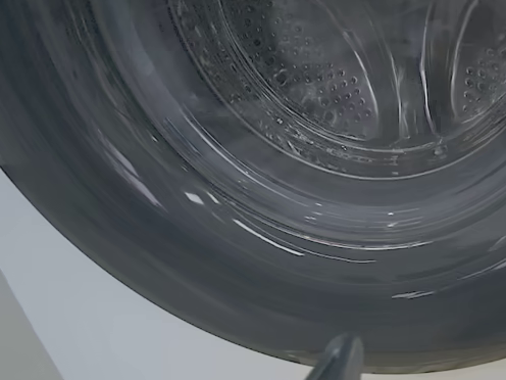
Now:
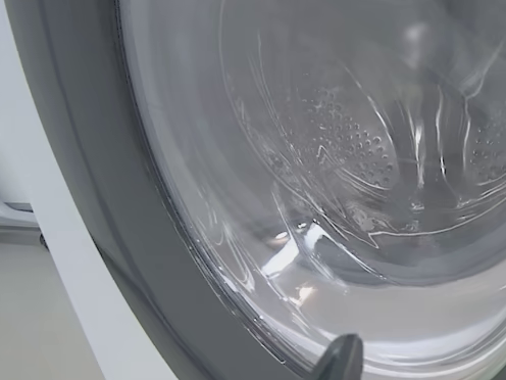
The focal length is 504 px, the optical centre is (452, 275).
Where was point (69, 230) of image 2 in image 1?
out of view
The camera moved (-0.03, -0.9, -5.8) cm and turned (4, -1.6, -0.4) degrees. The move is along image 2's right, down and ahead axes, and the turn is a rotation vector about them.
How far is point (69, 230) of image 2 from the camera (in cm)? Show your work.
Same point in image 1: out of view, so can't triangulate
Estimated depth ≈ 40.3 cm
